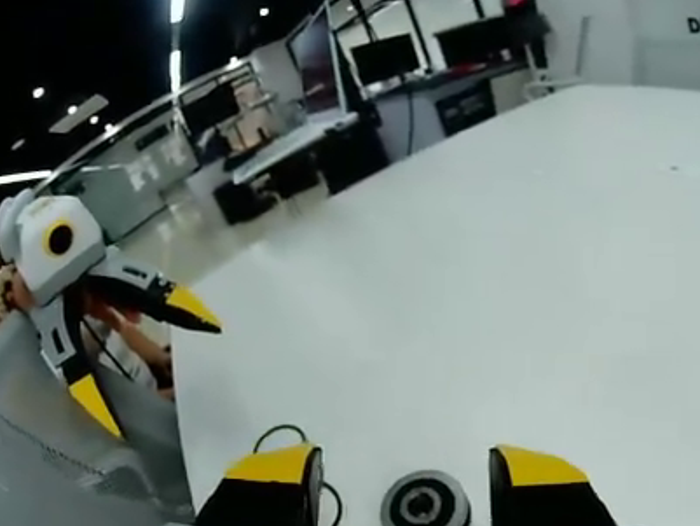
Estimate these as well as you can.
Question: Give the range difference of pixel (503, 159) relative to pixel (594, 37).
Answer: -79 centimeters

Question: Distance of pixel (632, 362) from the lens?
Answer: 16 centimeters

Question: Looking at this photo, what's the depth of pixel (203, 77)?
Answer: 467 centimeters

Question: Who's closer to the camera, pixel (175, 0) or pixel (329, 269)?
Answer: pixel (329, 269)

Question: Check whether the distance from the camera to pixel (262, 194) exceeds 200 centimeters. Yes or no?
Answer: yes

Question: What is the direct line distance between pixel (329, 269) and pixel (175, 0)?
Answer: 349 centimeters

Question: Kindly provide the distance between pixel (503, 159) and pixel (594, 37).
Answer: 159 centimeters

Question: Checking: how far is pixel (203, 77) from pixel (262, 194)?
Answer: 262 centimeters

